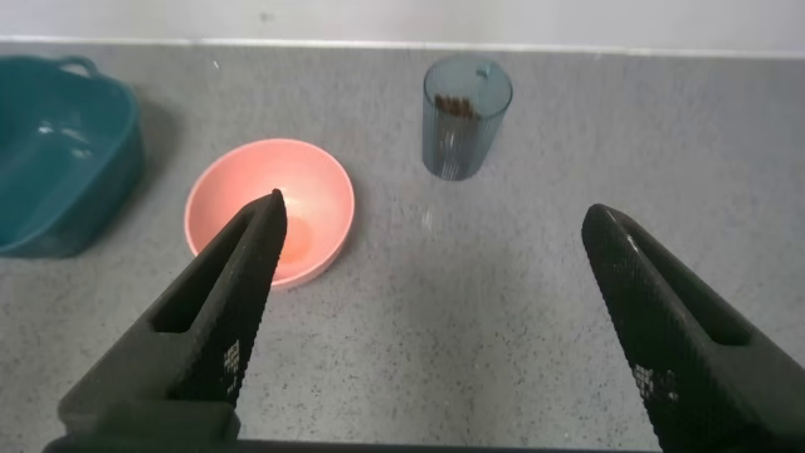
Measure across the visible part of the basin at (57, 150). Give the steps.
Actual span: about 21.0 cm
Opposite edges: (72, 57), (72, 256)
Span in the image = 256 - 57 = 199 px
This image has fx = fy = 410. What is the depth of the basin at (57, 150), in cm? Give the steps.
Distance from the camera = focal length * actual span / span in the image = 410 * 21.0 / 199 = 43.3 cm
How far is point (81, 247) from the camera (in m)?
0.404
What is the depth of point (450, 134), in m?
0.388
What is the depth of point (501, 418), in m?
0.350
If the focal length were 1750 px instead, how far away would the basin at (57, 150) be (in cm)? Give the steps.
Distance from the camera = focal length * actual span / span in the image = 1750 * 21.0 / 199 = 184.7 cm
